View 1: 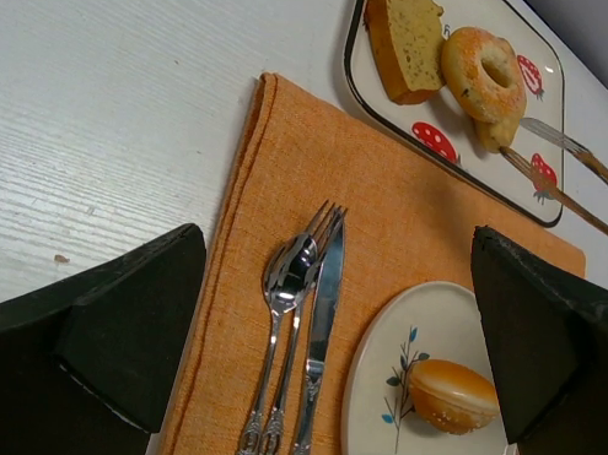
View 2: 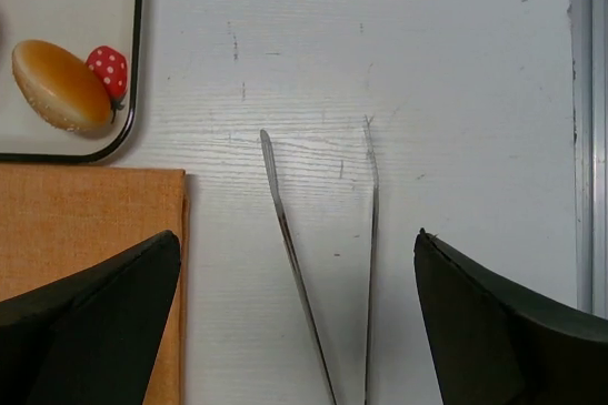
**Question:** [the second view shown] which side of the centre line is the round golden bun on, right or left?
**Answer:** Left

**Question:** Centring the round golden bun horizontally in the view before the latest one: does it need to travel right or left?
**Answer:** Left

